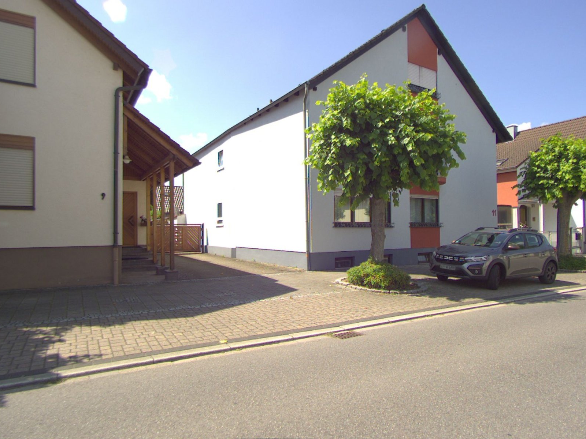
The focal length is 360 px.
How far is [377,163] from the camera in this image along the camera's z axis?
30.4 ft

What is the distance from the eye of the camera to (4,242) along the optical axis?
7859 mm

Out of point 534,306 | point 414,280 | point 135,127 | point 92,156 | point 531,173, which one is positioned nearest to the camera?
point 534,306

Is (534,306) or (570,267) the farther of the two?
(570,267)

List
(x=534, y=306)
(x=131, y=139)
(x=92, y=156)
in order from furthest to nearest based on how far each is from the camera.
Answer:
(x=131, y=139) > (x=92, y=156) > (x=534, y=306)

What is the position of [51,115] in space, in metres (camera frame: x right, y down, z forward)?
(-5.82, -2.41, 8.40)

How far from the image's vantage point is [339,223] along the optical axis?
13.2 metres

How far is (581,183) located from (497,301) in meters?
9.14

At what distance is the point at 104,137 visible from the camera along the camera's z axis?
9.01 meters

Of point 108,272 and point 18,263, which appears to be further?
point 108,272

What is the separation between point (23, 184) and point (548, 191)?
1741 cm

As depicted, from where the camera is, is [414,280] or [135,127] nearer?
[414,280]

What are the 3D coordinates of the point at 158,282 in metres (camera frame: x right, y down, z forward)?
(-3.33, 1.50, 8.68)

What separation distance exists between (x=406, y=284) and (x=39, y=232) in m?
8.99

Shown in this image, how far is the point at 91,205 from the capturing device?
8808mm

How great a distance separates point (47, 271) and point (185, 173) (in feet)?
55.4

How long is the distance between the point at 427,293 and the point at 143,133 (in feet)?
29.4

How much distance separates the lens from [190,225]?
66.9ft

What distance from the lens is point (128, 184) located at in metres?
13.8

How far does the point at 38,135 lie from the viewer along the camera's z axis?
27.0 feet

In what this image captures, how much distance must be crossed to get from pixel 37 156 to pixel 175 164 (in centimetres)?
386

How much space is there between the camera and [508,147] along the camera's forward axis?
1142 inches

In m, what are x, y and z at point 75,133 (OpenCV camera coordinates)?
(-5.38, -2.04, 8.65)
